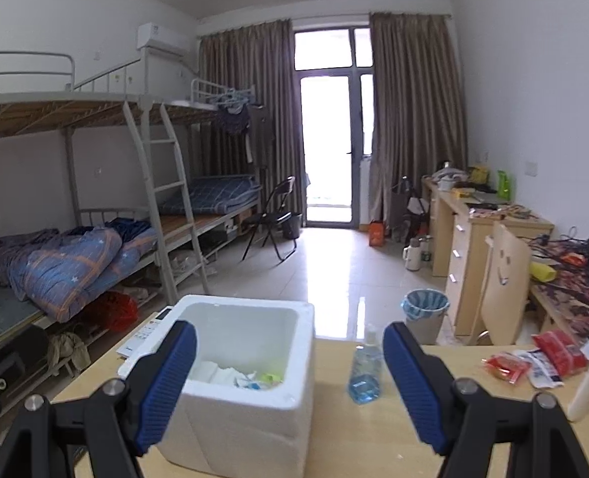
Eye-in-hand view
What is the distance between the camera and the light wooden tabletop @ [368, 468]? 28.2 cm.
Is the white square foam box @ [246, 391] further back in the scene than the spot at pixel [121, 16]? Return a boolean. False
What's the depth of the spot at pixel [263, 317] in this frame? 36.8 cm.
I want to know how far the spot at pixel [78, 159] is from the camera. 214.2 cm.
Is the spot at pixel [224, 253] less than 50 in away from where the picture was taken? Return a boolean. False
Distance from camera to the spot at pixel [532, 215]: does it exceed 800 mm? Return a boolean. True
